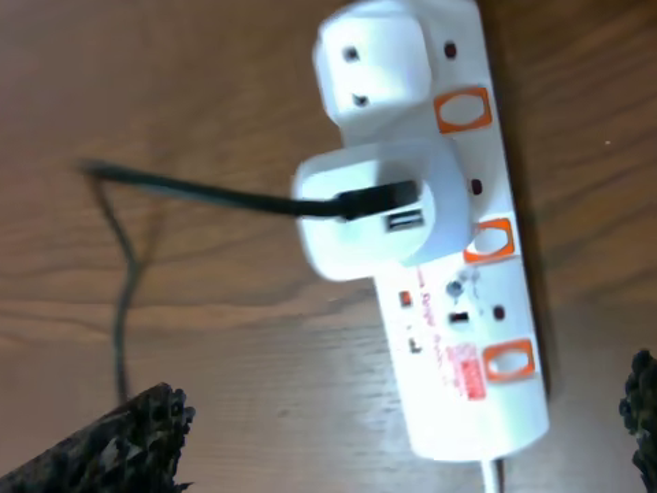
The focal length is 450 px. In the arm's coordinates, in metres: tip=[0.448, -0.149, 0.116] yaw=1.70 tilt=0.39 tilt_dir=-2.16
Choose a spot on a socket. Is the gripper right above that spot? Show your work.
Socket: pixel (479, 341)
Going straight down, the gripper lands at: (455, 287)
Offset right in the picture ≈ 0.011 m
Offset up in the picture ≈ -0.024 m
Picture right, in the arm's axes = (cos(yaw), sin(yaw)) = (cos(1.70), sin(1.70)) = (-0.129, 0.992)
Picture up, in the arm's axes = (-sin(yaw), cos(yaw)) = (-0.992, -0.129)
Move = offset right × picture right + offset up × picture up = 0.011 × (-0.129, 0.992) + (-0.024) × (-0.992, -0.129) = (0.022, 0.014) m
New position = tip + move = (0.448, -0.149) + (0.022, 0.014) = (0.470, -0.135) m
Distance to move = √(0.022² + 0.014²) = 0.026 m
Lined up (within 0.02 m)? 0.026 ≥ 0.02, so no
